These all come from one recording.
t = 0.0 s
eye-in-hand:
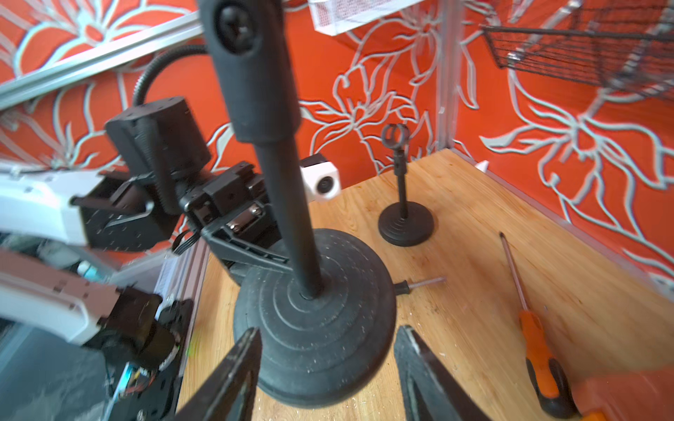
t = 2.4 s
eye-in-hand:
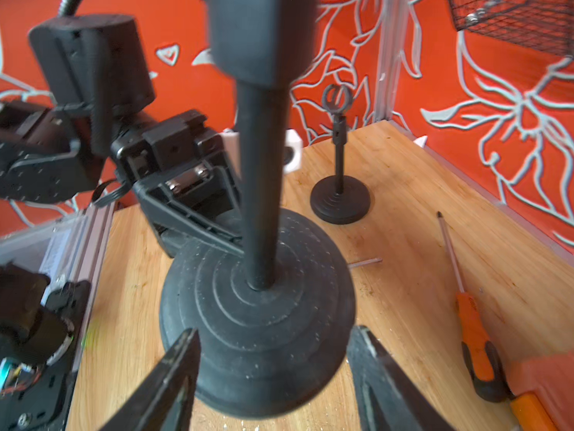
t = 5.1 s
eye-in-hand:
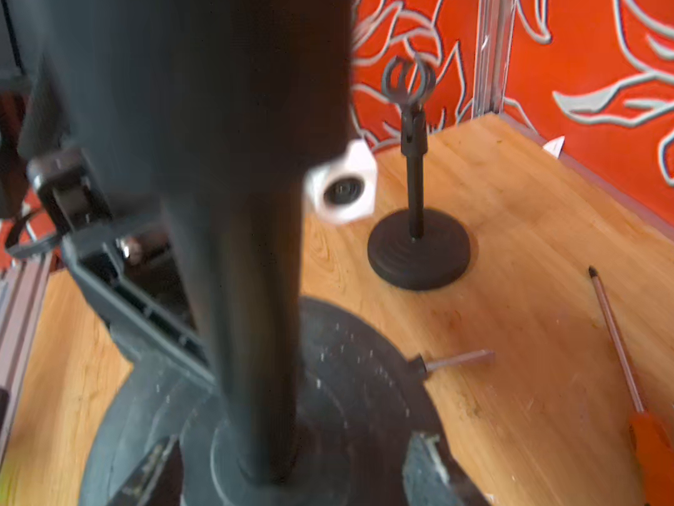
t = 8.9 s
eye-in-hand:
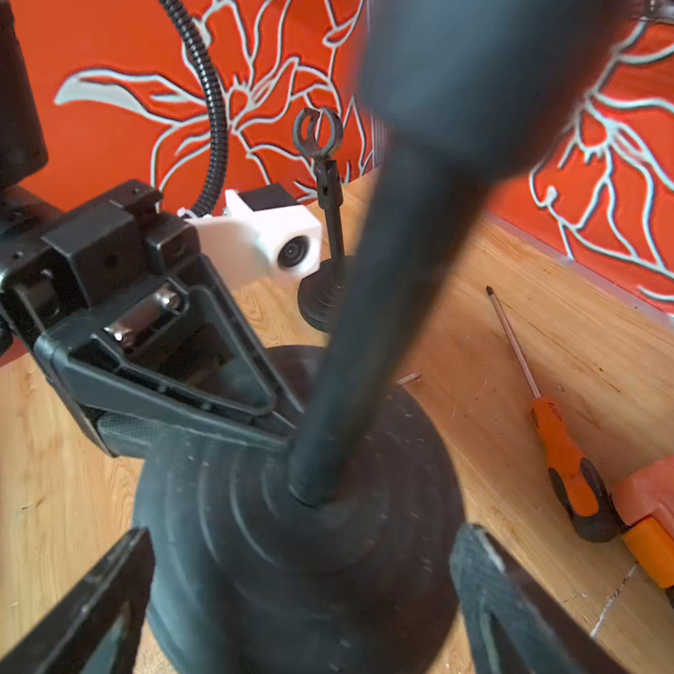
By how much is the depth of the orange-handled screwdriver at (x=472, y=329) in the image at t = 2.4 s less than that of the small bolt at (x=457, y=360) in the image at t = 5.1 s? 79 millimetres
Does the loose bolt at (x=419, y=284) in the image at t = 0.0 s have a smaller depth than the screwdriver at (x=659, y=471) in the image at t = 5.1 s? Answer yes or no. no
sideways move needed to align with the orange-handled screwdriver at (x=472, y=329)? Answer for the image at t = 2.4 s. 233 millimetres to the right
